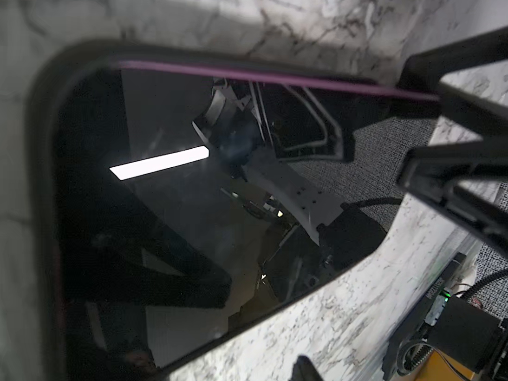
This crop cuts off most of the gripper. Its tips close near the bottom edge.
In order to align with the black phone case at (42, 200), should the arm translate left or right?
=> left
